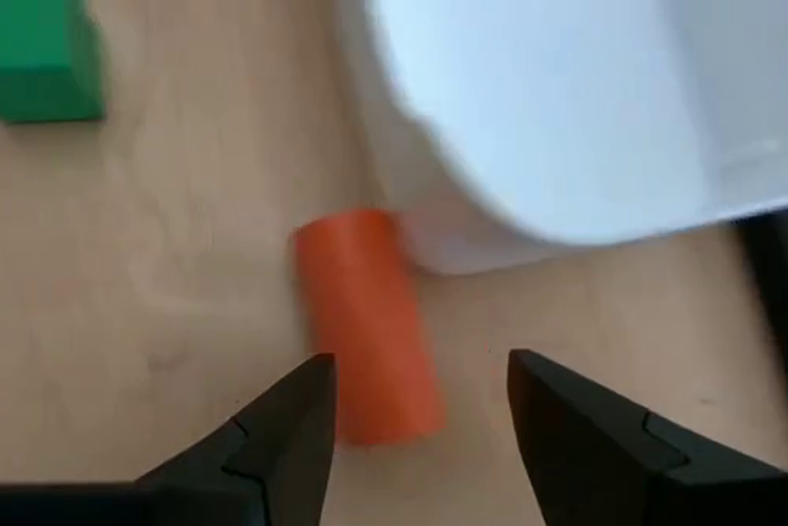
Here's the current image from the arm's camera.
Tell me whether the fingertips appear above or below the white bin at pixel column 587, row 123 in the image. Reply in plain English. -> In the image, the fingertips are below the white bin at pixel column 587, row 123.
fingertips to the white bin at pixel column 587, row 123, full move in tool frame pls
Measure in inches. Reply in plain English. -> The TCP reaches the white bin at pixel column 587, row 123 after a tool-frame translation of 2.6 inches to the right, 1.9 inches up and 3.4 inches forward.
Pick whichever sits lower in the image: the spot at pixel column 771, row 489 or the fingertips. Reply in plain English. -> In the image, the spot at pixel column 771, row 489 appears lower than the fingertips.
